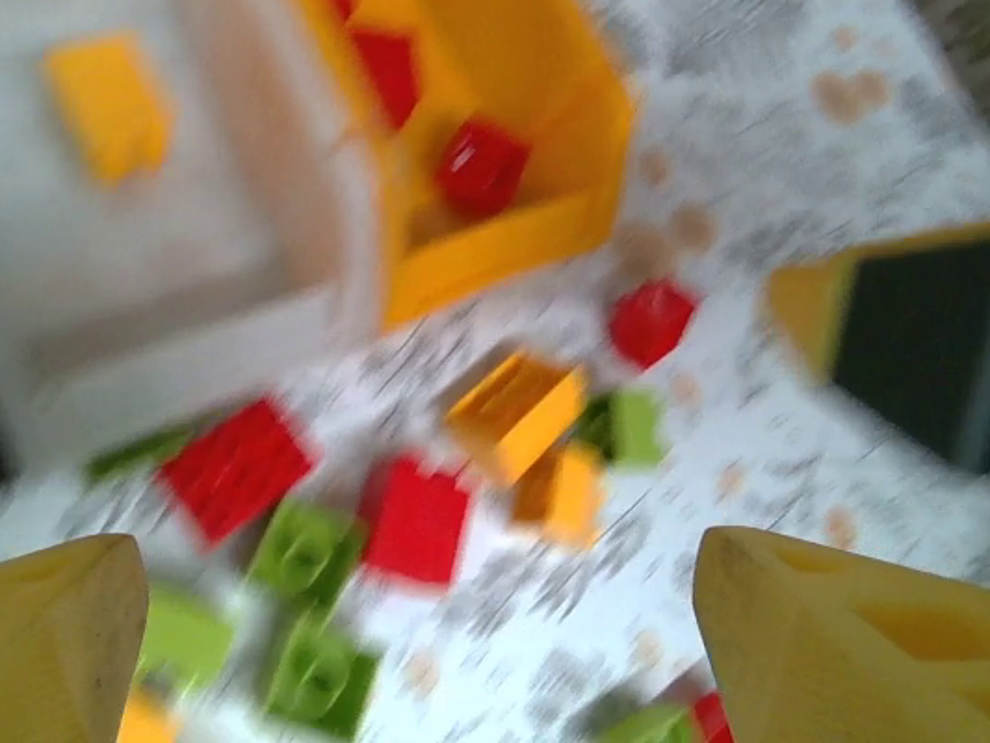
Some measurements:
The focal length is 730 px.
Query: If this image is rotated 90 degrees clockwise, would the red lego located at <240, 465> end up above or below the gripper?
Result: Above
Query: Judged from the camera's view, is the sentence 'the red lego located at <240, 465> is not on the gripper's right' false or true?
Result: True
